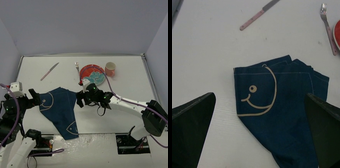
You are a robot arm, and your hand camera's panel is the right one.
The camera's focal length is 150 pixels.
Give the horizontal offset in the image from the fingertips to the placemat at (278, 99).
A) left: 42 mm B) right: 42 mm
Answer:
B
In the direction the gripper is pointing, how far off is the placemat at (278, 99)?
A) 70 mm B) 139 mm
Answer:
B
